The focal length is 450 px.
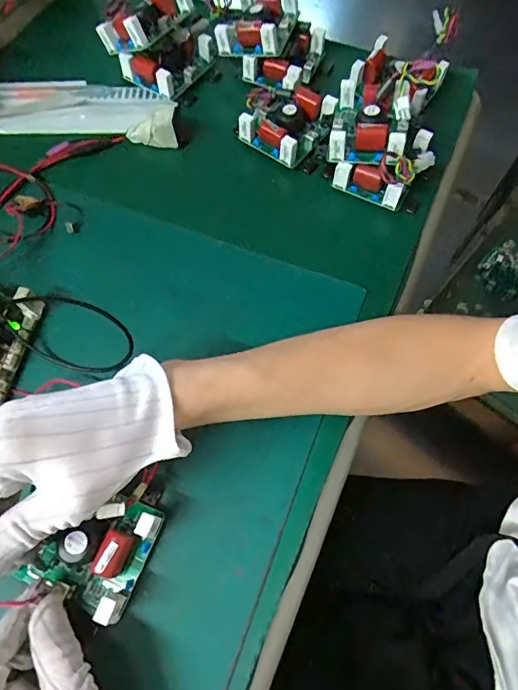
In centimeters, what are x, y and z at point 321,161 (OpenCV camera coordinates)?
(6.5, -19.0, 46.1)

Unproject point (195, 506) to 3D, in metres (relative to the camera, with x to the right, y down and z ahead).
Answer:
(-0.046, 0.119, 0.328)

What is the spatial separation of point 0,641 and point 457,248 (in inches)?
47.15

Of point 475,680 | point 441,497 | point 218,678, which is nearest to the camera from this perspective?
point 218,678

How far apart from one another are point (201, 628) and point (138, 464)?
0.132 metres

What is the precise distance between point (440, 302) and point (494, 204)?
362 mm

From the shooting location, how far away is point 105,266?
0.421 metres

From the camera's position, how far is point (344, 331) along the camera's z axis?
1.079 feet

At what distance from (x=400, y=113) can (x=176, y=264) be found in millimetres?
259

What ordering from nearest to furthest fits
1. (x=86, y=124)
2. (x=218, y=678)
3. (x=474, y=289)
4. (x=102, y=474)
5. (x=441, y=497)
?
(x=102, y=474)
(x=218, y=678)
(x=86, y=124)
(x=441, y=497)
(x=474, y=289)

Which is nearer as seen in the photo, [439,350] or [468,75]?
[439,350]

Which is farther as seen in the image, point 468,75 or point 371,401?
point 468,75

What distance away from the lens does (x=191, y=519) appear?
0.323 m

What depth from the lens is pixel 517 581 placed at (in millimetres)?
430

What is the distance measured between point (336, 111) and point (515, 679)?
0.580 metres

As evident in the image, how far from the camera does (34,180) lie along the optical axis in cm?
45.1

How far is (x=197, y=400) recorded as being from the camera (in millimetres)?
266

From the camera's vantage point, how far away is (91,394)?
258 millimetres

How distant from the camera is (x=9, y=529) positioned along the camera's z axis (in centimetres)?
23.2

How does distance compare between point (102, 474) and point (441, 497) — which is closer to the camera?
point (102, 474)

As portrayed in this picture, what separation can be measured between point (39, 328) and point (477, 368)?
13.97 inches

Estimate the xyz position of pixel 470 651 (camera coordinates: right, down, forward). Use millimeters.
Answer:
(212, 308, 448)

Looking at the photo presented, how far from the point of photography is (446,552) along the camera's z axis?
51.8 centimetres
